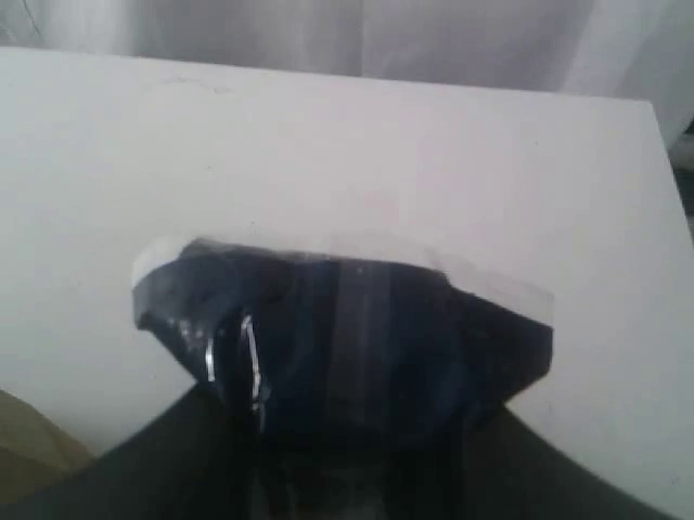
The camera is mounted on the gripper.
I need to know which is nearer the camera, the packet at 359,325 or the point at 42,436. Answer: the packet at 359,325
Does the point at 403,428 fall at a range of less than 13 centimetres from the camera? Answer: yes
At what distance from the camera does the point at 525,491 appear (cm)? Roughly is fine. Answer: about 7 centimetres
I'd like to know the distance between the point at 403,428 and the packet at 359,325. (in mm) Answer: about 16 millimetres
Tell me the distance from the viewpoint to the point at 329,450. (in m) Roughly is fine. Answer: about 0.08 metres
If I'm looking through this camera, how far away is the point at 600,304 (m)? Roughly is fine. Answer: about 0.43 metres
